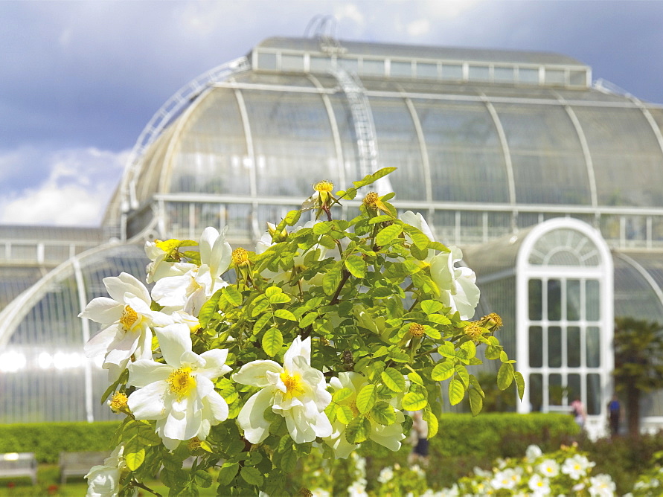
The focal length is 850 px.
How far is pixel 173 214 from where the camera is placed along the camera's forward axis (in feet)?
77.0

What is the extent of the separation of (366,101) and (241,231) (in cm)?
571

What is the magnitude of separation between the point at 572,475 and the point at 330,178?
19770 mm

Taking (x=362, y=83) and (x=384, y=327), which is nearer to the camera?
(x=384, y=327)

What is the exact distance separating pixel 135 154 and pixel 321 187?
24169 mm

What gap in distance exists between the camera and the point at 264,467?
2.46 m

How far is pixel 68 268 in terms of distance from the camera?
19.0 meters

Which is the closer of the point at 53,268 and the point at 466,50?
the point at 53,268

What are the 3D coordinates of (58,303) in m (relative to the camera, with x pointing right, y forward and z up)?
(-5.80, 18.11, -1.18)

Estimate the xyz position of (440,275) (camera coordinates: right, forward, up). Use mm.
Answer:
(324, 2510, -80)

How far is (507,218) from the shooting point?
82.4 ft

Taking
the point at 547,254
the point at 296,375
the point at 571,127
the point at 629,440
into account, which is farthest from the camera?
the point at 571,127

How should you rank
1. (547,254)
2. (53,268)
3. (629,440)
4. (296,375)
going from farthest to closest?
(53,268) > (547,254) > (629,440) > (296,375)

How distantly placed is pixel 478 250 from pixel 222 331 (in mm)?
19024

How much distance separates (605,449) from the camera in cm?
1257

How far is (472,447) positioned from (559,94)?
55.0 ft

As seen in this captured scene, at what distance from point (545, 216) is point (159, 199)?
11362 mm

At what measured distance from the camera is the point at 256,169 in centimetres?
2433

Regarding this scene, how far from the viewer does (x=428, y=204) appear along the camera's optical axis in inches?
973

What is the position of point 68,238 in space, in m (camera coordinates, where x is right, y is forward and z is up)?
(-8.74, 28.38, 0.33)

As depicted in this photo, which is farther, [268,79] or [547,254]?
[268,79]

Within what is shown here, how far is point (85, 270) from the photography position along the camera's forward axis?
19.1 metres

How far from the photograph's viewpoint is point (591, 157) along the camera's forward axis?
26352 millimetres
